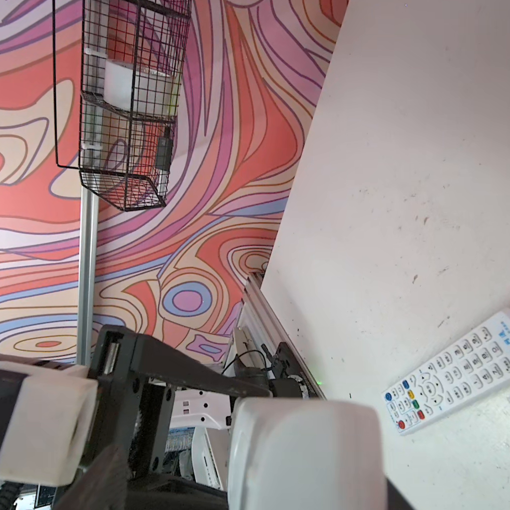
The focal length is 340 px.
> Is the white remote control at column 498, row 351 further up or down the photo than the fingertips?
up
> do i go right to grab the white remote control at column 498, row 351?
yes
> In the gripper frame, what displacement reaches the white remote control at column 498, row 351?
23.3 cm right, 10.0 cm down and 16.4 cm forward
